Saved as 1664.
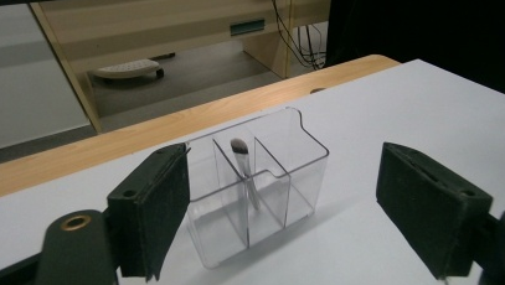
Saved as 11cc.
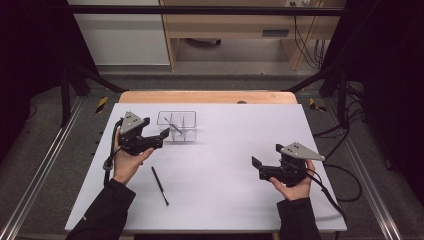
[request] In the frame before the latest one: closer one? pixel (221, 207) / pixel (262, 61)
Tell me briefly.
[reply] Between pixel (221, 207) and pixel (262, 61), the one more in the foreground is pixel (221, 207).
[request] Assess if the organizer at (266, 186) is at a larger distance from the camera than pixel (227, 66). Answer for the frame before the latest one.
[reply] No.
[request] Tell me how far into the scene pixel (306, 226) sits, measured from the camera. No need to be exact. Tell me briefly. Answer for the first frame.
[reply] The depth of pixel (306, 226) is 11 inches.
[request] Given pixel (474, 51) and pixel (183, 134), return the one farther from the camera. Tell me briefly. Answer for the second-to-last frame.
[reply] Of pixel (474, 51) and pixel (183, 134), the one farther from the camera is pixel (474, 51).
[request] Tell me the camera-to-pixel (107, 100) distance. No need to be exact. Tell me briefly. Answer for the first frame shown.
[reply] The range from the camera to pixel (107, 100) is 63 inches.
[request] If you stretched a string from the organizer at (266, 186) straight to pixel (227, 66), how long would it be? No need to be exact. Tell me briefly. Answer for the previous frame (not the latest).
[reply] The Euclidean distance from the organizer at (266, 186) to pixel (227, 66) measures 72 inches.
